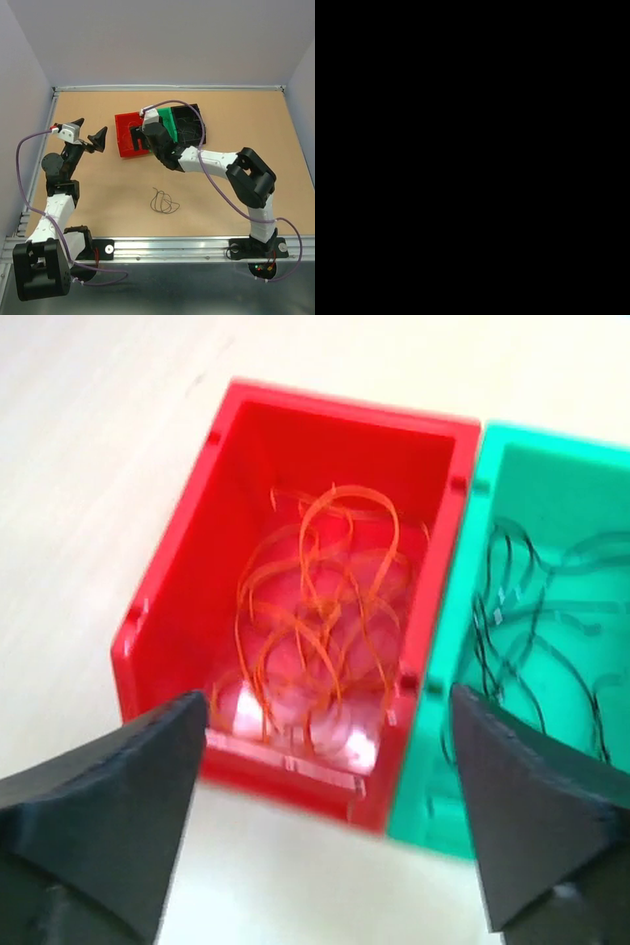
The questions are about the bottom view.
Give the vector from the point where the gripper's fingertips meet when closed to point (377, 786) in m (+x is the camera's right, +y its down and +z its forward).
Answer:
(0.020, 0.039, 0.045)

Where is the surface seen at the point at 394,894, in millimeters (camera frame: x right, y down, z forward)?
(36, 122, 234)

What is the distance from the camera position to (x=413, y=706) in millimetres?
190

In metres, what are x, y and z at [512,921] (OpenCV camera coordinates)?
(0.038, 0.056, 0.095)

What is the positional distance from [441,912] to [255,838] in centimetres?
9.3

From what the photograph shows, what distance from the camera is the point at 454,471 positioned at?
222 mm

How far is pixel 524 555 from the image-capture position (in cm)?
28.0

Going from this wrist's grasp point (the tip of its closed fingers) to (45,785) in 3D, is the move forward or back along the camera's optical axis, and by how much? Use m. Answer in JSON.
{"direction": "back", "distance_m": 0.066}

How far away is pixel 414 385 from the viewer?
33.7 centimetres

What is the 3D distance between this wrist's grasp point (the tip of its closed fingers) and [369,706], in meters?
0.118

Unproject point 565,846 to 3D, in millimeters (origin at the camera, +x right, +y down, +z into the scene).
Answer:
(36, 31, 71)

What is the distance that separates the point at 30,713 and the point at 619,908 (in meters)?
0.297

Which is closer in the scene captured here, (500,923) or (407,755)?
(500,923)

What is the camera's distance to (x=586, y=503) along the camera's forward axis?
249 millimetres

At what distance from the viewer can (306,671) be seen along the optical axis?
0.895 ft

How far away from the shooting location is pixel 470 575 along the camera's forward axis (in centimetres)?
20.6

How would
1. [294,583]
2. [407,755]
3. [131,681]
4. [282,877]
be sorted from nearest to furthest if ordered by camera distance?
[407,755], [131,681], [282,877], [294,583]

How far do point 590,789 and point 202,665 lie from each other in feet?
0.717

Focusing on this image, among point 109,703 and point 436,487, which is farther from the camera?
point 109,703

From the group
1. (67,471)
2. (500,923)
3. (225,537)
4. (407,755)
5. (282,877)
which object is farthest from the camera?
(67,471)

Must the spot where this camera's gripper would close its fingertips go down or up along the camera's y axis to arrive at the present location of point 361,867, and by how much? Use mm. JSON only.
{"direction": "down", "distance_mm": 91}

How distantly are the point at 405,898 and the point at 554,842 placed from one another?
18.3 cm

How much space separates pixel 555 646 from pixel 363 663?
0.329 feet

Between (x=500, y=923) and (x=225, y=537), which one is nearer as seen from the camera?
(x=500, y=923)

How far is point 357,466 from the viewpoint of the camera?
273 millimetres

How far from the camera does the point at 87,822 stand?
0.275ft

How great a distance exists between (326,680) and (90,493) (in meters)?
0.196
